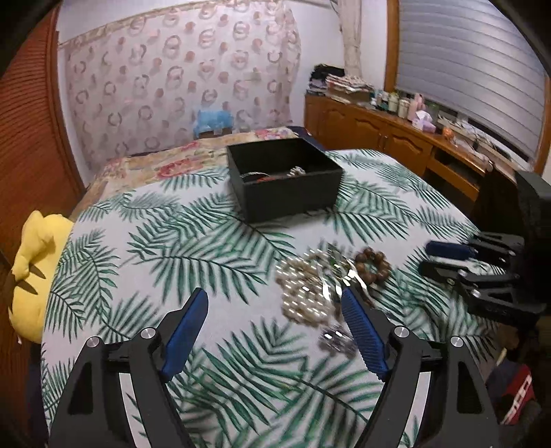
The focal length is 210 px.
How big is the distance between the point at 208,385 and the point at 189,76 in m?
2.141

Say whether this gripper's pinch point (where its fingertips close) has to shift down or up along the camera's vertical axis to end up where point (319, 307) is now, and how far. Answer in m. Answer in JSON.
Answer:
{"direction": "down", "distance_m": 0.028}

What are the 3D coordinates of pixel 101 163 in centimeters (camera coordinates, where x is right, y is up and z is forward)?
(-176.2, 72.1, 151.4)

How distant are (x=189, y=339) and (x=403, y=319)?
18.4 cm

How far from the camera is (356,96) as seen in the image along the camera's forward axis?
140.3 cm

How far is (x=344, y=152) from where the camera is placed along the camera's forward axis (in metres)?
0.433

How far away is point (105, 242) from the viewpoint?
226 millimetres

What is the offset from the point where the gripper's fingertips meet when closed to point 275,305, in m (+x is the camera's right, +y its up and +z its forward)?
(0.000, -0.028, 0.050)

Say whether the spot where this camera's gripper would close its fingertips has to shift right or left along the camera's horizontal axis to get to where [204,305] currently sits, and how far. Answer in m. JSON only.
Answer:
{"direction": "left", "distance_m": 0.039}

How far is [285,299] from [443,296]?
0.597 feet

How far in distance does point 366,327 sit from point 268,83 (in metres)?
2.226

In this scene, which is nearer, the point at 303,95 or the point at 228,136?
the point at 228,136

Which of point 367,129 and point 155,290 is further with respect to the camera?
point 367,129

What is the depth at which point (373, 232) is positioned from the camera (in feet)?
0.818

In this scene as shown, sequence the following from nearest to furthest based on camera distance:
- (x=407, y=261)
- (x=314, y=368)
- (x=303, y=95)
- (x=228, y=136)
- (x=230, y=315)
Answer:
(x=314, y=368), (x=230, y=315), (x=407, y=261), (x=228, y=136), (x=303, y=95)

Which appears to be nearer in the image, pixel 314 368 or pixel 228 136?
pixel 314 368

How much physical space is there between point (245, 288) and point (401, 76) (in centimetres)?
210.0

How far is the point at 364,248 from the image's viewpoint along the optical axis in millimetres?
215

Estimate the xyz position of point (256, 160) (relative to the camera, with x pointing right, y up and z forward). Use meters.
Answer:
(-0.031, 0.118, 0.323)

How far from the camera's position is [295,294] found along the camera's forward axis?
17.8 cm

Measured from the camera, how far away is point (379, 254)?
207 millimetres

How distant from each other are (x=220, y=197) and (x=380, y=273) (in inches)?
9.09

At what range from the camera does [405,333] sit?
6.8 cm

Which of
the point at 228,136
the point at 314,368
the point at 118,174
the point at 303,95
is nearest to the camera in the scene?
the point at 314,368

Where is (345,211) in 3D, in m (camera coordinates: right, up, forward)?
(0.095, 0.031, 0.278)

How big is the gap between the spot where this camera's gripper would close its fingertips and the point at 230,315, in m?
0.066

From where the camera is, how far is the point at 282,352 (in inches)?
5.88
